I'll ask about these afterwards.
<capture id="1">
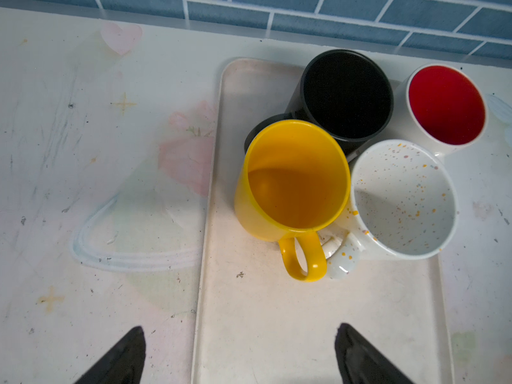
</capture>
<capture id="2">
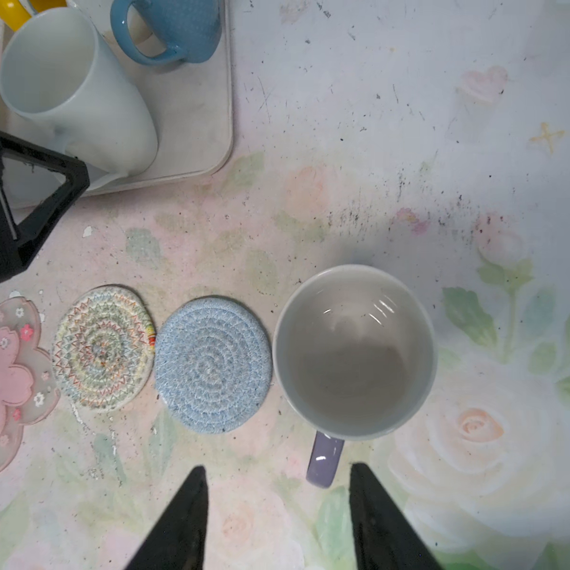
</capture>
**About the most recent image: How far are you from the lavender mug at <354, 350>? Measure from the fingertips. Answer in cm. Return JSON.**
{"result_cm": 18.1}

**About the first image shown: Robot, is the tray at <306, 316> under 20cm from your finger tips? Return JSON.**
{"result": true}

